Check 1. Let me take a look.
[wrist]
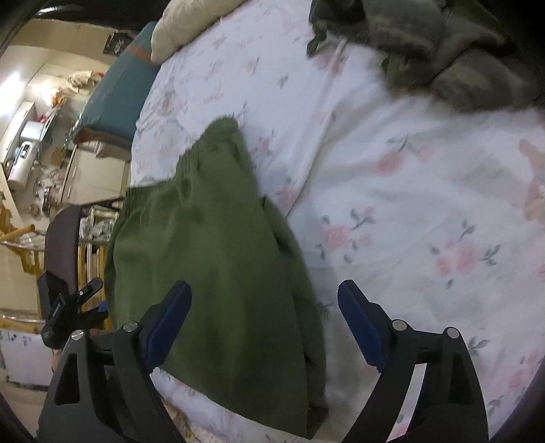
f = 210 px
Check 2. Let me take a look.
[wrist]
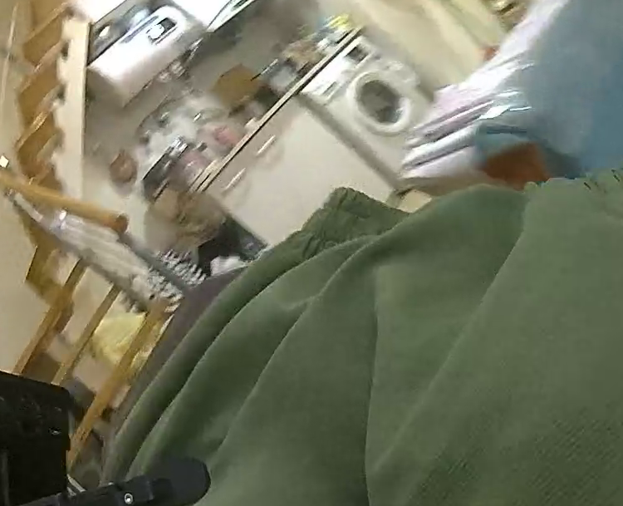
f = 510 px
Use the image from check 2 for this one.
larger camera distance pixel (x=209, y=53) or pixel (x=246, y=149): pixel (x=209, y=53)
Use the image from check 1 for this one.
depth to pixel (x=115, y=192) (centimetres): 203.4
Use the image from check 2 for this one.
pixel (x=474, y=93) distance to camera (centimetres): 82.2
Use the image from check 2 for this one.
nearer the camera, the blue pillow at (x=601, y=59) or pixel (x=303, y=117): blue pillow at (x=601, y=59)
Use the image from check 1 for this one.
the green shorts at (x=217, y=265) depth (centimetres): 14.4
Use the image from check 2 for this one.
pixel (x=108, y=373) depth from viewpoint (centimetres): 193.2
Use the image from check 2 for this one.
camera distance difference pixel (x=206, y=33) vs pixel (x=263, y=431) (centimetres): 250.2
